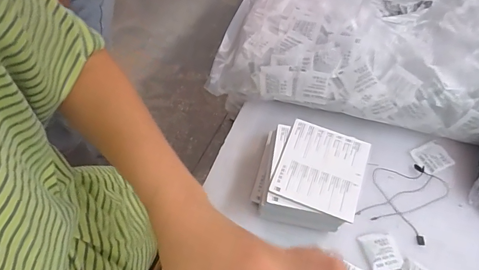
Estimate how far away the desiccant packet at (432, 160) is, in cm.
48.3
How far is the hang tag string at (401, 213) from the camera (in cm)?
45.4
